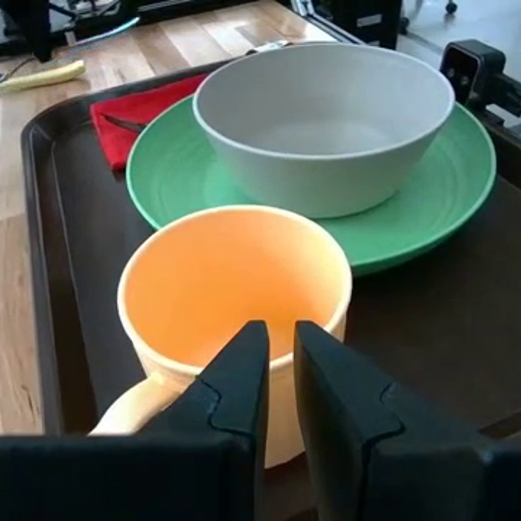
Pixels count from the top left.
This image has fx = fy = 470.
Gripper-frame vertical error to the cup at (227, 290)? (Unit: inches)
1.3 inches down.
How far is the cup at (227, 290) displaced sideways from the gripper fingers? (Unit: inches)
0.7 inches to the left.
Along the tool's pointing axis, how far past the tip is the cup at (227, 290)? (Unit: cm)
11.1 centimetres.
